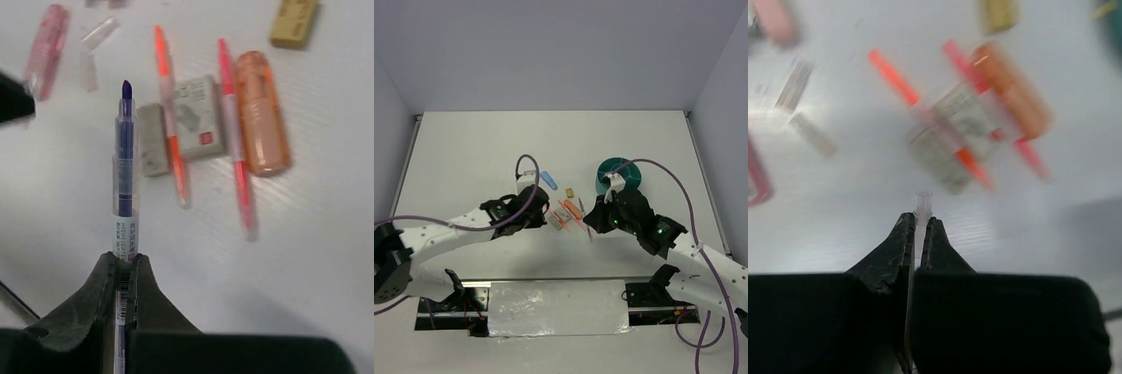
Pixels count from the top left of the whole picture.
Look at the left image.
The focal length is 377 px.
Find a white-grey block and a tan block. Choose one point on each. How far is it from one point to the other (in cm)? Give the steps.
White-grey block: at (194, 117), depth ~ 26.0 cm
Tan block: at (294, 17), depth ~ 23.9 cm
Gap across the image ~ 8.6 cm
Depth gap = 26.0 - 23.9 = 2.1 cm
Total distance = sqrt(gap across the image**2 + depth gap**2) = sqrt(8.6**2 + 2.1**2) = 8.9 cm
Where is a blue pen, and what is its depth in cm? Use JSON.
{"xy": [125, 170], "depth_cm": 12.6}
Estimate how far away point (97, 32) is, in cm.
32.2
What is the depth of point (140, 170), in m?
0.292
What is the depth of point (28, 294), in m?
0.336
